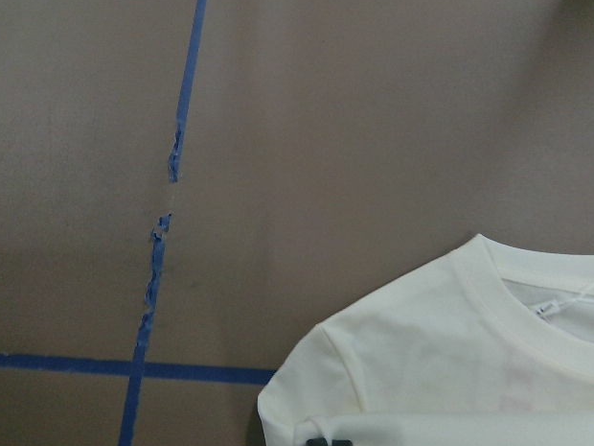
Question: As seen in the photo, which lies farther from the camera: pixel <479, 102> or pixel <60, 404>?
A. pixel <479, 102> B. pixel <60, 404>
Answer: A

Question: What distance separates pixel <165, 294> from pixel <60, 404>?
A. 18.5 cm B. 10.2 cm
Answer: B

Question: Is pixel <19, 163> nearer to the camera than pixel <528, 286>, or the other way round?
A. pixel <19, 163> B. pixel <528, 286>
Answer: B

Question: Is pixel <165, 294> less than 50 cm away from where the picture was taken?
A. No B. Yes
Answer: B

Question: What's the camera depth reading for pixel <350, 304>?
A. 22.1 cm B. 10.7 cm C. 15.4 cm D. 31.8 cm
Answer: D

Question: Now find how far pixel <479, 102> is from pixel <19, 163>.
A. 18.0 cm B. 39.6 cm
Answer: B

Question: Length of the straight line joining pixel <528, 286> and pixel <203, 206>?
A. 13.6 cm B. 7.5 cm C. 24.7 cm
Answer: C

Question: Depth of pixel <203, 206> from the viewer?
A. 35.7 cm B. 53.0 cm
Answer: A

